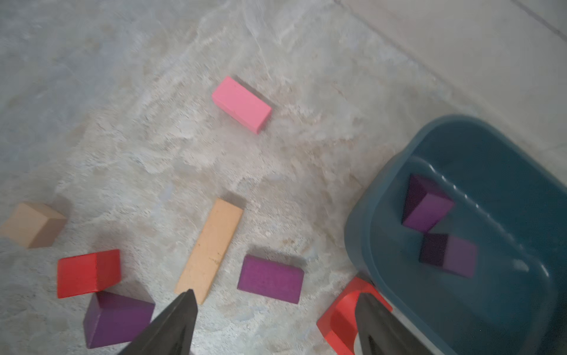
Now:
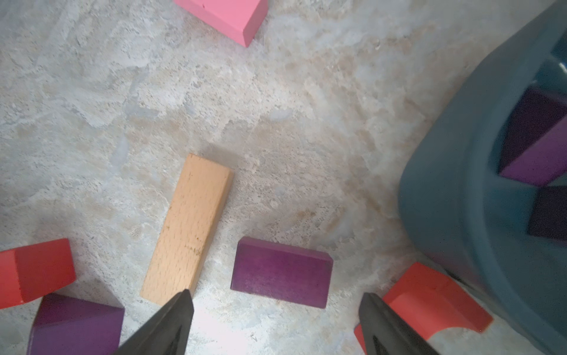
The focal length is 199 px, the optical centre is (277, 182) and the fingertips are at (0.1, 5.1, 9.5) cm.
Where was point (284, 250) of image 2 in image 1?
[273, 265]
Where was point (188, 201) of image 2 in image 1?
[214, 228]
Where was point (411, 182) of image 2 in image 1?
[348, 225]
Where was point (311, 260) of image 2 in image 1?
[290, 272]
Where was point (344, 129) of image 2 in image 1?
[314, 189]
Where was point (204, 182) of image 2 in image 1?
[225, 217]
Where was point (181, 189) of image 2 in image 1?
[210, 220]
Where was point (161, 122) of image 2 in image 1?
[197, 175]
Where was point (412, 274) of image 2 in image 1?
[352, 285]
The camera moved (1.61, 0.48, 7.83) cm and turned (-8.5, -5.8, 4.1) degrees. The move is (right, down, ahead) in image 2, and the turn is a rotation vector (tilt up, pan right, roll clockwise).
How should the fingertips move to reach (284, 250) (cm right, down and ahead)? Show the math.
Match in image 1: (273, 265)
Lens distortion: small, but non-square pixels can throw off triangulation
Estimated depth ~ 12.3 cm
Right of the camera ~ 0.4 cm
Down from the camera ~ 3.9 cm
Offset = (right, down, depth) - fingertips = (0.4, 3.9, 12.3) - (0.1, 5.1, 9.5) = (0.3, -1.2, 2.8) cm
Would closing now pinch that exact spot? no
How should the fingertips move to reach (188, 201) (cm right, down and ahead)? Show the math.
Match in image 1: (214, 228)
Lens distortion: small
Without the rotation = (214, 228) rotated by (8.5, 5.8, -4.1) degrees = (239, 200)
Disparity in x = 239 - 188 = 51 px
Pixels from centre = 239 - 277 = -38 px
Depth = (focal length * move right - pixels from centre * move ahead) / disparity = (199 * 1.61 - (-38) * 7.83) / 51 = (320.39 - (-297.54)) / 51 = 617.93 / 51 = 12.1 cm
Right of the camera = (x - centre x) * depth / focal length = (188 - 277) * 12.1 / 199 = -5.4 cm
Down from the camera = (y - centre y) * depth / focal length = (201 - 182) * 12.1 / 199 = 1.2 cm
Offset = (right, down, depth) - fingertips = (-5.4, 1.2, 12.1) - (0.1, 5.1, 9.5) = (-5.5, -3.9, 2.6) cm
Would closing now pinch that exact spot? no
